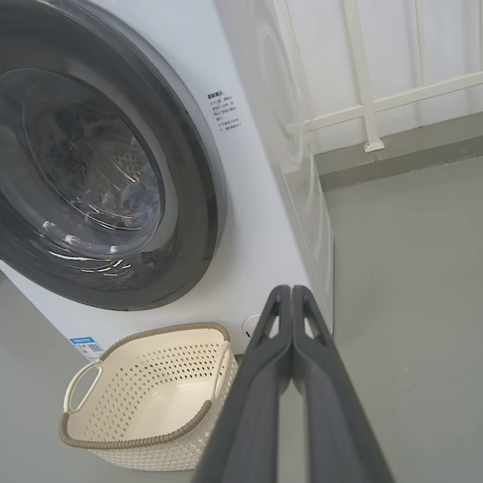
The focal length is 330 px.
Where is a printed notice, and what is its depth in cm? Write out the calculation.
Location: (223, 104)
Opposite edges: (218, 91), (230, 129)
Size in the image = √((230 − 218)² + (129 − 91)²) = 40 px
Actual size ≈ 4.6 cm
Distance = focal length × actual size ÷ size in the image = 330 × 4.6 ÷ 40 = 37.9 cm
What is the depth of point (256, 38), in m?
0.47
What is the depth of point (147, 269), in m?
0.52
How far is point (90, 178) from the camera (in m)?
0.61
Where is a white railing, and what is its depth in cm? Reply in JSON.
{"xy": [353, 113], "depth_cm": 113.7}
